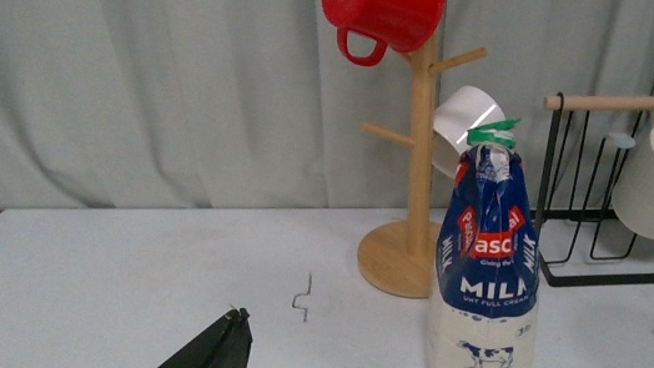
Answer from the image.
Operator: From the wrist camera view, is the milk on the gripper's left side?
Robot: No.
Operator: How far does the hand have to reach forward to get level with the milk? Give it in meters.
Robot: Roughly 0.162 meters.
